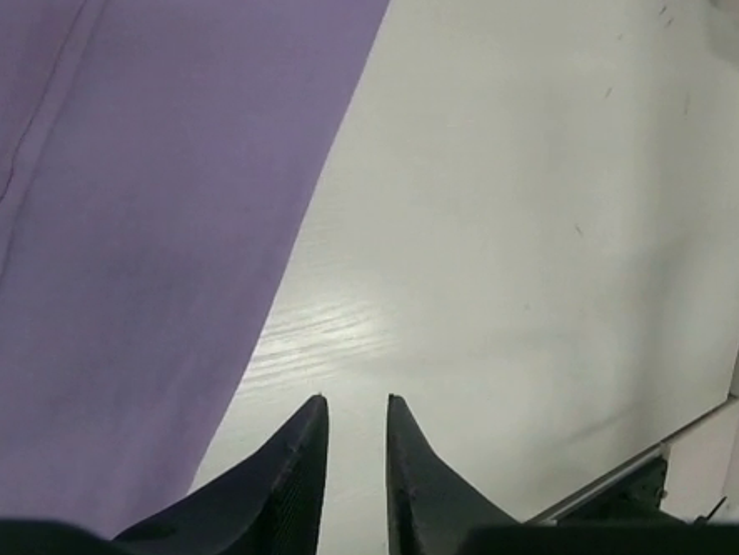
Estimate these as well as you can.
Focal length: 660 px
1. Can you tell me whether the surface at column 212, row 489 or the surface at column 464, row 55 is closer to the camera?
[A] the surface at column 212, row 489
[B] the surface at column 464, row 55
A
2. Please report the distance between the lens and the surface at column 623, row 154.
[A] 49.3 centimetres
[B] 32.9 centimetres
A
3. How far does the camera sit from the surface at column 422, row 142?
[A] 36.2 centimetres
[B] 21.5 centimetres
A
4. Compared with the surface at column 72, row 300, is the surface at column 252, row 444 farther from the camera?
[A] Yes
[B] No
A
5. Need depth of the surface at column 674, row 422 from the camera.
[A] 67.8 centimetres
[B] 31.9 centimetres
A
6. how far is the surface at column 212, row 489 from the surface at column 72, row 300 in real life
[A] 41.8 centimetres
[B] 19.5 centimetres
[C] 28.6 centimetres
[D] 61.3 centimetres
B
